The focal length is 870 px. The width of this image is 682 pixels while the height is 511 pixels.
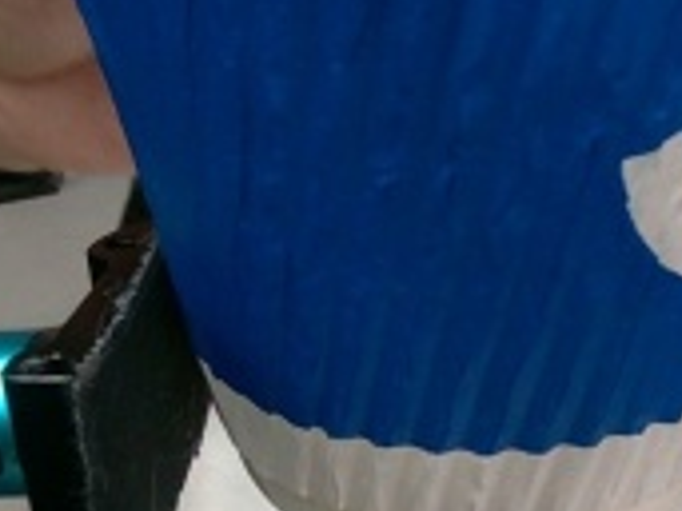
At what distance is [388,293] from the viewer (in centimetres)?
7.3

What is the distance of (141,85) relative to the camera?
0.230 ft

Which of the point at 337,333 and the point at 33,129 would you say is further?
the point at 33,129

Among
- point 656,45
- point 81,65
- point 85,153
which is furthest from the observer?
point 85,153

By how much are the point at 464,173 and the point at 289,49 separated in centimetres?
1.6

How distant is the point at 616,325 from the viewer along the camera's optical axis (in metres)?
0.073

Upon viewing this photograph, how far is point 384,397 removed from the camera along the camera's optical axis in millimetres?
79

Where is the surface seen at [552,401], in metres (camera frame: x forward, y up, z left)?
(0.077, -0.013, -0.019)

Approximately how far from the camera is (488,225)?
68 mm

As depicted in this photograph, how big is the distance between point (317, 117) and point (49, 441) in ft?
0.125

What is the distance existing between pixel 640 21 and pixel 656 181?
0.013 meters

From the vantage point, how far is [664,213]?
0.221ft

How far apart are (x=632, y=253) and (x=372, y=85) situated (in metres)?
0.025

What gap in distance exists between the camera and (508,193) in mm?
66

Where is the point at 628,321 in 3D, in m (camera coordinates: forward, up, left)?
(0.073, -0.006, -0.025)

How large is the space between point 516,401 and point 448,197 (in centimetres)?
2.2

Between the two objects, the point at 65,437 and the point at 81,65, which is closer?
the point at 65,437

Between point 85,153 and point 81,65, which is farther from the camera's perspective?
point 85,153

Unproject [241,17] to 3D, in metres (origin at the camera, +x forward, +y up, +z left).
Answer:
(0.061, 0.016, 0.007)

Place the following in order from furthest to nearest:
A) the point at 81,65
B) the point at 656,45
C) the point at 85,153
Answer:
the point at 85,153 → the point at 81,65 → the point at 656,45

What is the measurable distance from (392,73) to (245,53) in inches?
0.42

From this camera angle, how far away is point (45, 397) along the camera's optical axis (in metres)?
0.077

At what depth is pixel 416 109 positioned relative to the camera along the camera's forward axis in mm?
63
